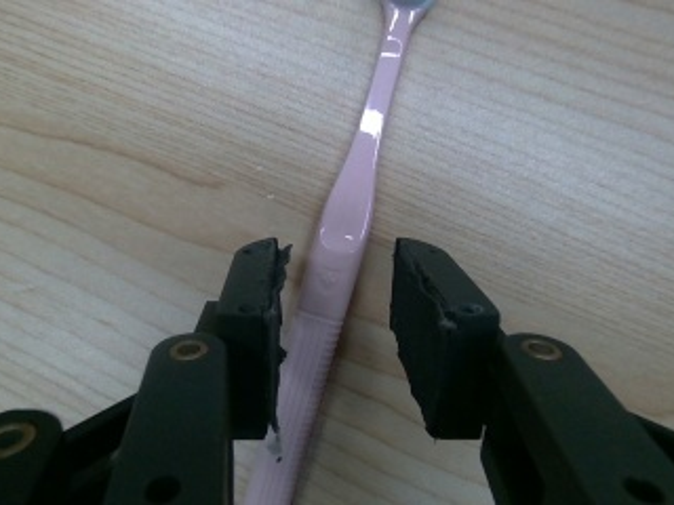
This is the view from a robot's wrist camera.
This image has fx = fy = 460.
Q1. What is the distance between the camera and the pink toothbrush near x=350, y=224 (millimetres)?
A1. 116 millimetres

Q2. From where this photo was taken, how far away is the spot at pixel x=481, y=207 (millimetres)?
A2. 116 millimetres

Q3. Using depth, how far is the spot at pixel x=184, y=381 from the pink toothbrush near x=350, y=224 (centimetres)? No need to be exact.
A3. 7 centimetres

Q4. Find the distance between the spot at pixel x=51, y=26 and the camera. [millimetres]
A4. 114 millimetres

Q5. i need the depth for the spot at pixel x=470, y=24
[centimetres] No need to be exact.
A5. 11 centimetres

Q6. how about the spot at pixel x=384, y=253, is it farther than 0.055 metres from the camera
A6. Yes

